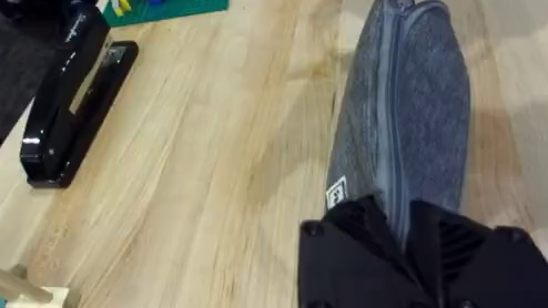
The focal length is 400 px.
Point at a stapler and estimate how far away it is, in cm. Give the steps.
Pixel: (70, 111)
Edge pixels: (29, 184), (109, 29)
Span in pixels = √((109 - 29)² + (184 - 29)²) = 174 px
Physical span ≈ 16.9 cm
Distance = focal length · physical span / span in pixels = 400 · 16.9 / 174 = 38.9 cm
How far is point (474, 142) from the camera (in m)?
0.303
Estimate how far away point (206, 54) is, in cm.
41.9
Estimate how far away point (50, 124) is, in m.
0.335
